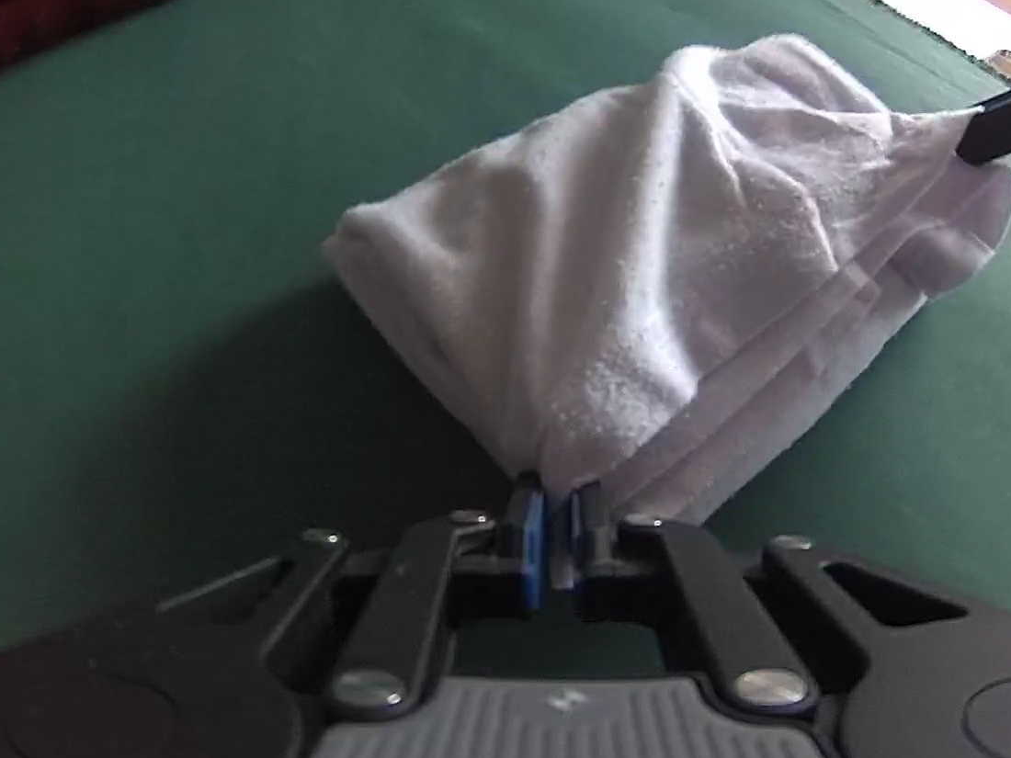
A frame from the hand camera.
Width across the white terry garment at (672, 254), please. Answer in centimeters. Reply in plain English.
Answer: The estimated width of the white terry garment at (672, 254) is 12.6 cm.
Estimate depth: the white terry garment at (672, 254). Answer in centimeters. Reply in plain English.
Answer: The depth of the white terry garment at (672, 254) is 18.2 cm.
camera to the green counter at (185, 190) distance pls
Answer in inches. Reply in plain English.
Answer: The green counter at (185, 190) sits 10.7 in from the camera.
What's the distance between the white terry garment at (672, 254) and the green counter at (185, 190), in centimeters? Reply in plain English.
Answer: From the white terry garment at (672, 254) to the green counter at (185, 190) it is 22.5 cm.
